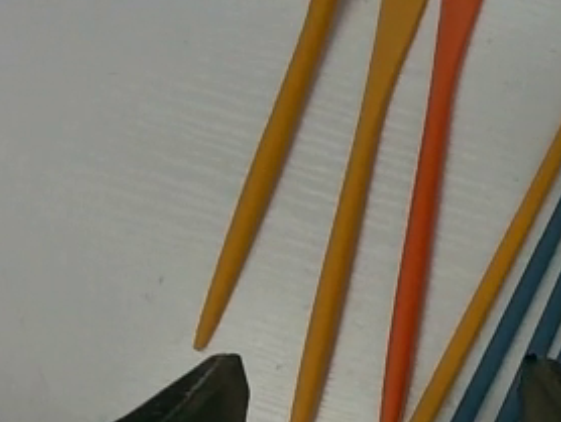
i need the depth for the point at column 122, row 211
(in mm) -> 283 millimetres
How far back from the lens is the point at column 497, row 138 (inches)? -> 9.2 inches
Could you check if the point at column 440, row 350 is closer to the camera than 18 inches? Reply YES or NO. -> YES
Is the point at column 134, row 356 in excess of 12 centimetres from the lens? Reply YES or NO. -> YES
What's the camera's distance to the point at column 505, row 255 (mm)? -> 233 millimetres
